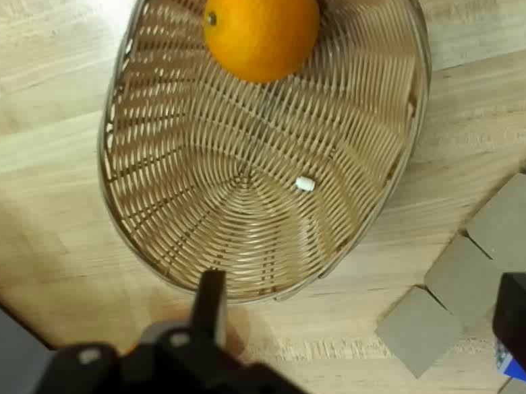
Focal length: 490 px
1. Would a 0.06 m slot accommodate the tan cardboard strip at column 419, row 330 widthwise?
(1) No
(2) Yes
2
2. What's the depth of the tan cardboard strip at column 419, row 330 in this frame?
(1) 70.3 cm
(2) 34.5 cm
2
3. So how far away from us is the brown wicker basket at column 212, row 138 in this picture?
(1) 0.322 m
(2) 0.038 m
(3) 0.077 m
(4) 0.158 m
1
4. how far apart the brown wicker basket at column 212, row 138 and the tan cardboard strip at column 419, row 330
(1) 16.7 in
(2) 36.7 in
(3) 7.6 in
3
